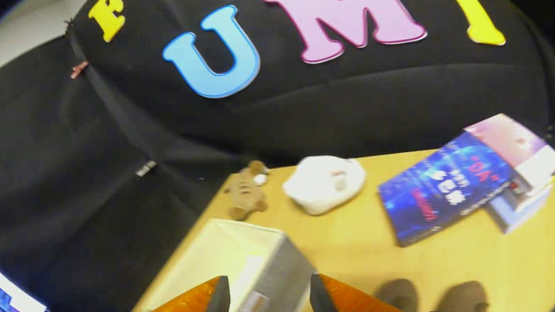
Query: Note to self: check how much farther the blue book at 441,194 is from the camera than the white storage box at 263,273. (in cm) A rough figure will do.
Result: 8 centimeters
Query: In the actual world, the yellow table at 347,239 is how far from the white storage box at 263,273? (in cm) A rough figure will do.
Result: 24 centimeters
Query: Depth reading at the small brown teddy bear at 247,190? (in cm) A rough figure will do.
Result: 69 centimeters
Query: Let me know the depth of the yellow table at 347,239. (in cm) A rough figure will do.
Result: 44 centimeters
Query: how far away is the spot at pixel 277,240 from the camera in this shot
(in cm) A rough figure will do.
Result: 31 centimeters
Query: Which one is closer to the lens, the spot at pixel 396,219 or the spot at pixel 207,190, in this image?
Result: the spot at pixel 396,219
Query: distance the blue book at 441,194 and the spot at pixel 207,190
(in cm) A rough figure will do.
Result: 107 centimeters
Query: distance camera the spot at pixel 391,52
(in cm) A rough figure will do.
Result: 50 centimeters
